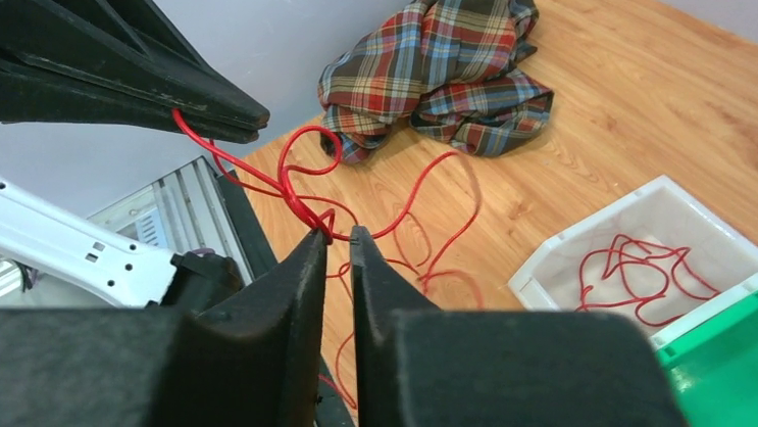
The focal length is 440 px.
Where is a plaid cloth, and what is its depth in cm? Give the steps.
Pixel: (430, 72)
Edge pixels: (320, 79), (516, 69)
Apparent size = √((516 - 320)² + (79 - 69)²) = 196 px
Real size ≈ 26.9 cm
Depth = focal length × real size / apparent size = 440 × 26.9 / 196 = 60.4 cm
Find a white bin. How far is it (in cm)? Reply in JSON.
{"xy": [658, 215], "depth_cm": 43.8}
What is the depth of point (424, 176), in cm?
58.8
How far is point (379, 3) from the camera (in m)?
0.680
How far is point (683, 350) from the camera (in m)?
0.335
